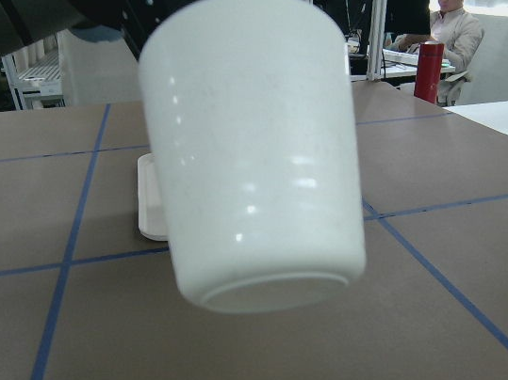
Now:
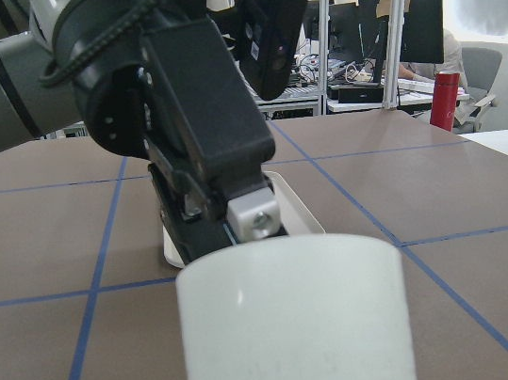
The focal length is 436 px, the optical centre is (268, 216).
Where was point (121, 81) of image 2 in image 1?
moved
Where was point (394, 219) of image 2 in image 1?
[373, 191]
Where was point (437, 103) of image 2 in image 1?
[421, 75]
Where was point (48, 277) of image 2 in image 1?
[19, 250]
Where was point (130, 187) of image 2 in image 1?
[106, 159]
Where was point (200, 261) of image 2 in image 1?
moved
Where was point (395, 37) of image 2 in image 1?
[379, 4]
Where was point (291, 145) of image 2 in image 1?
hidden
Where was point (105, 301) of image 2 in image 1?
[77, 274]
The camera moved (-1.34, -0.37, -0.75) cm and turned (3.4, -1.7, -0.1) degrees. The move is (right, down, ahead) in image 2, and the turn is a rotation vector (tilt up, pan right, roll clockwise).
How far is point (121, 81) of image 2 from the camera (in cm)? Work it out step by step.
Same point in image 1: it moved, so can't triangulate
Depth by eye ≈ 20.3 cm
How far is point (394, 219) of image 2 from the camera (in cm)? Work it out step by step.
Same point in image 1: (373, 191)
Lens distortion: small
Without the rotation = (373, 191) rotated by (-3.4, 1.7, 0.1) degrees = (387, 217)
Disparity in x = 387 - 394 = -7 px, too small to triangulate
Depth by eye ≈ 66.3 cm
